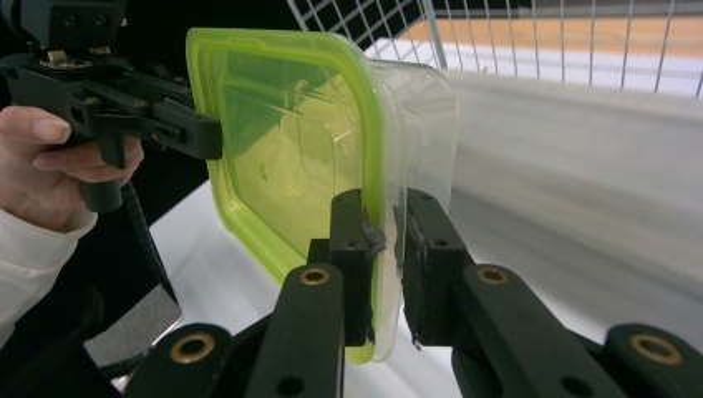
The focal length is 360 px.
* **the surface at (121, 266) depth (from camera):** 46.3 in
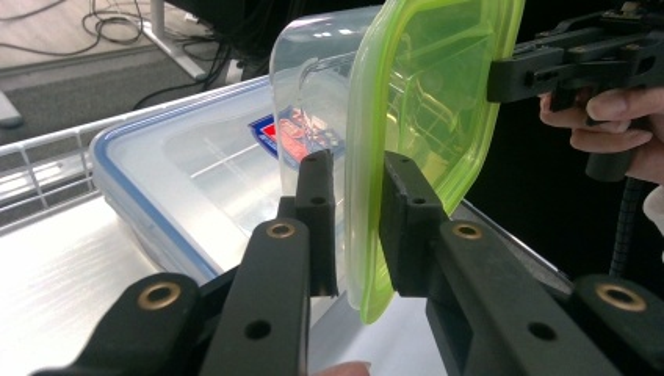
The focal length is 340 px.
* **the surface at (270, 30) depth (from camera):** 67.6 in
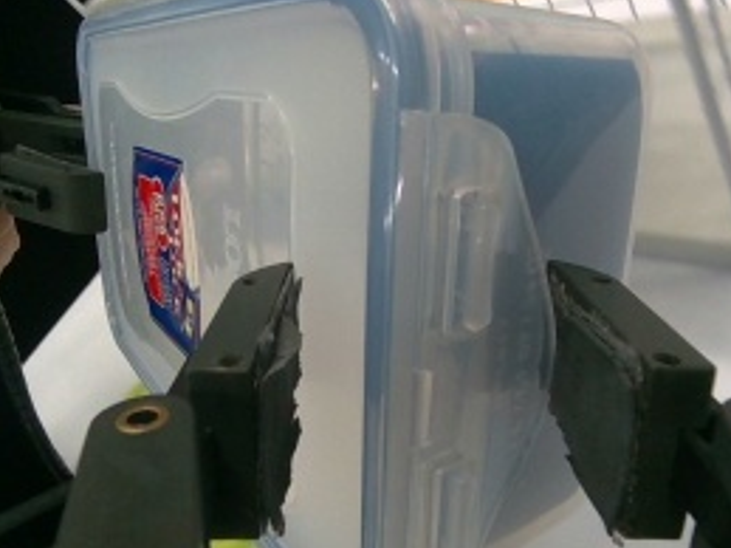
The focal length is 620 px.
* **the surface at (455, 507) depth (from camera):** 4.1 in
